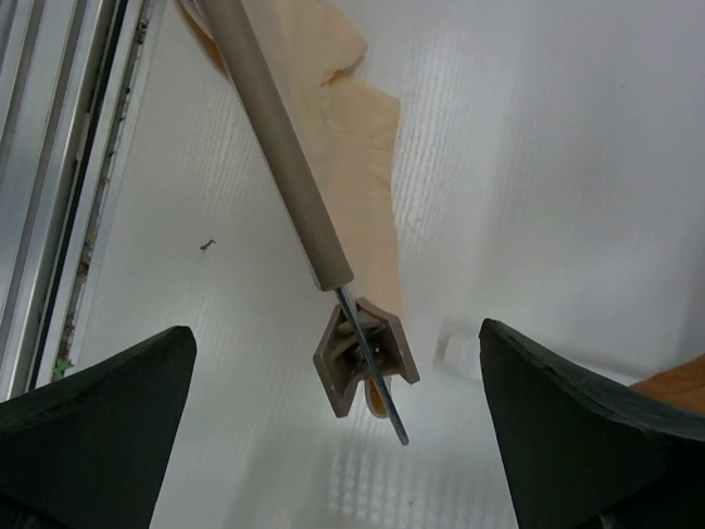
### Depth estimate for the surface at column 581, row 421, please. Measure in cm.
8.2 cm

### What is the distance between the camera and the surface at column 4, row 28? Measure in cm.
35.5 cm

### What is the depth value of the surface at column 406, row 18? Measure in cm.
36.1 cm

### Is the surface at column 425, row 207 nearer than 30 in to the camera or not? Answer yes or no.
yes

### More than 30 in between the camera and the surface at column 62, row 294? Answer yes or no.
no

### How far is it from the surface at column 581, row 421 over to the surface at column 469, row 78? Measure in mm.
326 mm

